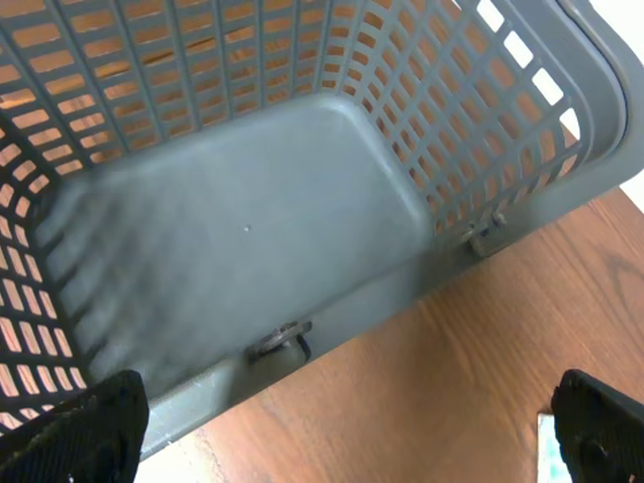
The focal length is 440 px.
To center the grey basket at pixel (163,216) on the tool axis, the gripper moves 18.7 cm to the left and 9.9 cm down.
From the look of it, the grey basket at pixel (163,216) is 44.4 cm from the camera.
